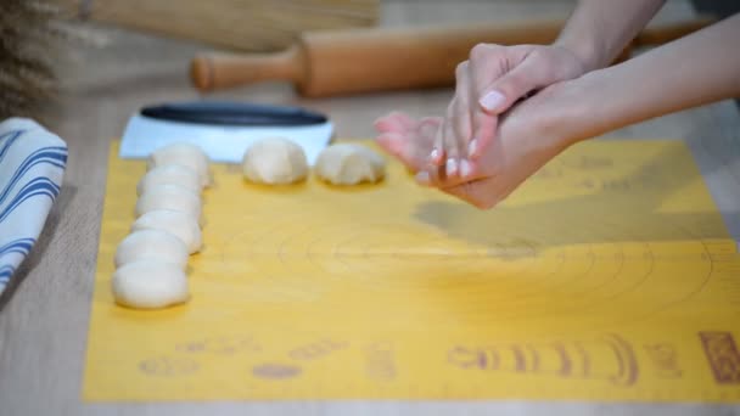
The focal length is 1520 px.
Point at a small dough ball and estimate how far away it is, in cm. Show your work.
Pixel: (150, 285)
Edges: (111, 285), (186, 285)
Size in pixels = 186 - 111 = 75 px
True size ≈ 4.8 cm
Distance = focal length · true size / size in pixels = 1520 · 4.8 / 75 = 97.3 cm
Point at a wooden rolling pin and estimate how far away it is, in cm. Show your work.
Pixel: (387, 55)
Edges: (190, 73), (708, 22)
Size in pixels = √((708 - 190)² + (73 - 22)²) = 521 px
True size ≈ 46.1 cm
Distance = focal length · true size / size in pixels = 1520 · 46.1 / 521 = 134.5 cm
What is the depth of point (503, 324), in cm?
97.2
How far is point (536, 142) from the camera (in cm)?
100.7
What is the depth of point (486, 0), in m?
1.62
